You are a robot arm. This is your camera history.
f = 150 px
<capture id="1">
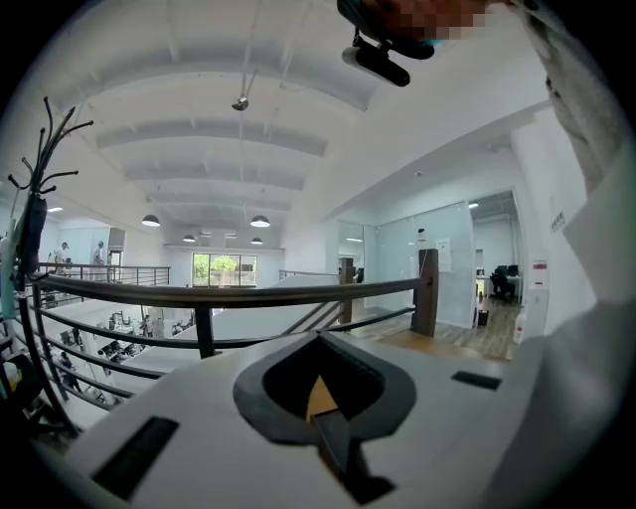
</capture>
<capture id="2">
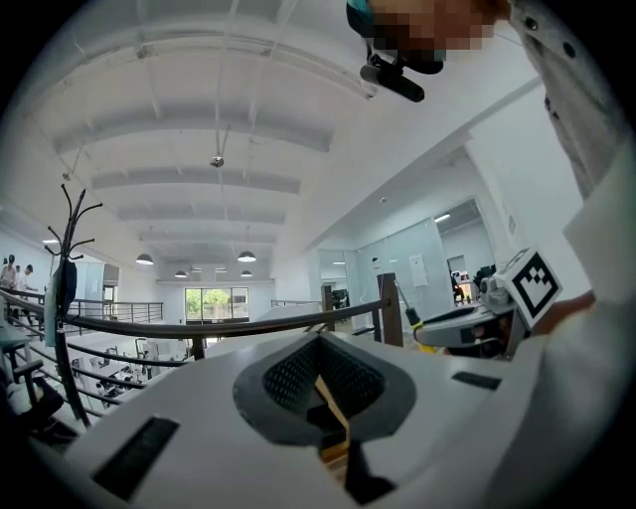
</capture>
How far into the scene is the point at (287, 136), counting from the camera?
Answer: 2.16 m
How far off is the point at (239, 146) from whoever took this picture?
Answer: 2.38 m
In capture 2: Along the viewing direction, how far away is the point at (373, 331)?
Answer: 1.32 m
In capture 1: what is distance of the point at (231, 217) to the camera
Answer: 5.58 m
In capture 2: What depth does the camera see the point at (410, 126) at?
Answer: 1.07 m
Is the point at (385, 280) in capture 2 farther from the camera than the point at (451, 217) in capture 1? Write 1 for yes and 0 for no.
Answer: 0
